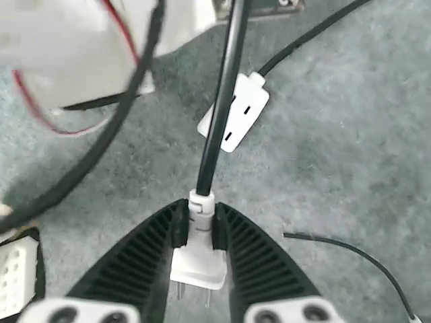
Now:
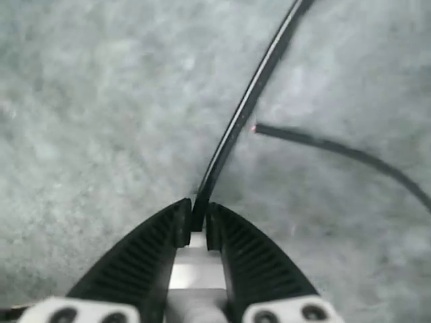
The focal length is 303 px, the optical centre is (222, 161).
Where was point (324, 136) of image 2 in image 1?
[314, 235]
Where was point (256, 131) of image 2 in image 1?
[283, 236]
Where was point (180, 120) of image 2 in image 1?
hidden
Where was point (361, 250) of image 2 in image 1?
[349, 294]
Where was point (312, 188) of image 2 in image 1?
[315, 261]
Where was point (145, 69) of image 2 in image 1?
hidden
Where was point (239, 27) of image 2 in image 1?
[270, 196]
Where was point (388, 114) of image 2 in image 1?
[340, 221]
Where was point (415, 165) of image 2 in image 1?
[360, 243]
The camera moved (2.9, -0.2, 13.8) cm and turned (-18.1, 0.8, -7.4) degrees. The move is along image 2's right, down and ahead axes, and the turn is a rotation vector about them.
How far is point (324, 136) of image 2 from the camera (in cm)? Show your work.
Match in image 1: (314, 235)
Lens distortion: small
Without the rotation = (314, 235) rotated by (18.1, -0.8, 7.4) degrees = (303, 148)
Shift in x = 303 - 324 = -21 px
Pixels from centre = 303 - 222 = 81 px
Depth = (focal length × move right - pixels from centre × move ahead) / shift = (303 × 2.9 - 81 × 13.8) / (-21) = (878.7 - 1117.8) / (-21) = -239.1 / (-21) = 11.4 cm
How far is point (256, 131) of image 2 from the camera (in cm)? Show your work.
Match in image 1: (283, 236)
Lens distortion: small
Without the rotation = (283, 236) rotated by (18.1, -0.8, 7.4) degrees = (273, 146)
Shift in x = 273 - 256 = 17 px
Pixels from centre = 273 - 222 = 51 px
Depth = (focal length × move right - pixels from centre × move ahead) / shift = (303 × 2.9 - 51 × 13.8) / 17 = (878.7 - 703.8) / 17 = 174.9 / 17 = 10.3 cm
